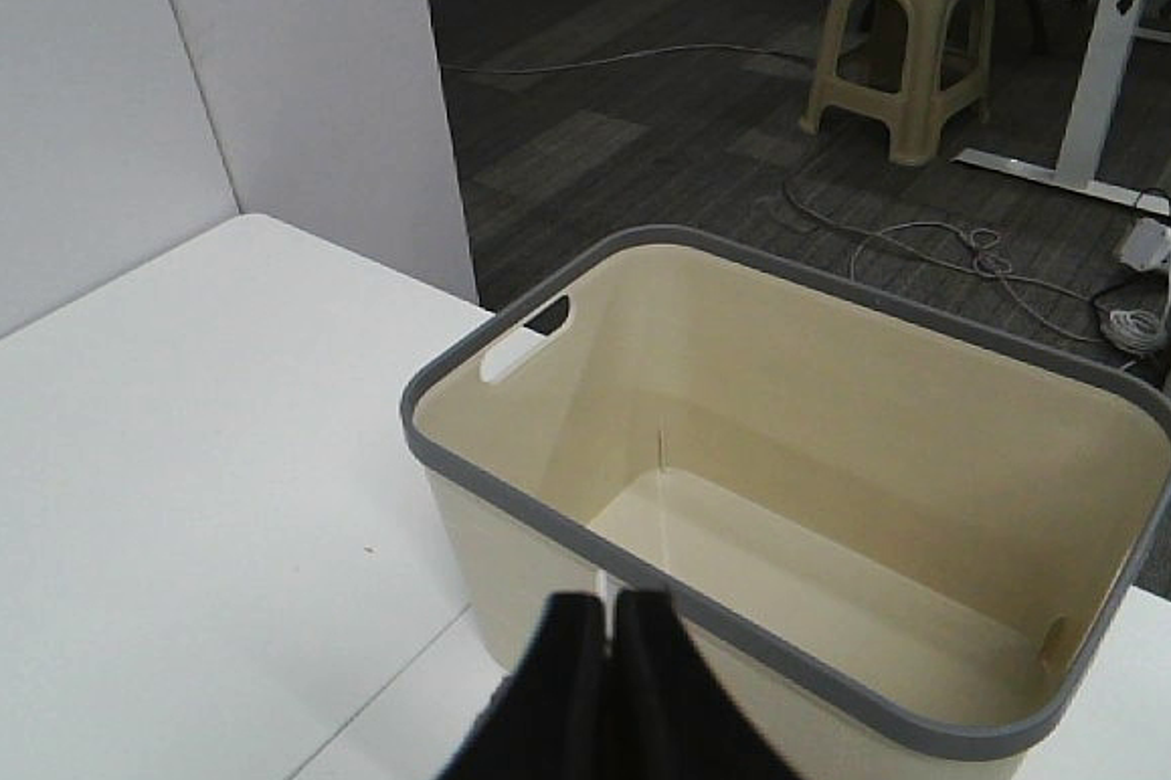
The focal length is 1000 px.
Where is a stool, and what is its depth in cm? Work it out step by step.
Location: (909, 53)
Edge pixels: (821, 34), (988, 74)
Size in the image = sqrt((988 - 821)**2 + (74 - 34)**2) = 172 px
Physical size ~ 47.9 cm
Depth = focal length * physical size / size in the image = 1000 * 47.9 / 172 = 278.5 cm
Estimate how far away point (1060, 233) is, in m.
2.371
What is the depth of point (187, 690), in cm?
66.8
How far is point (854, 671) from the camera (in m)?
0.645
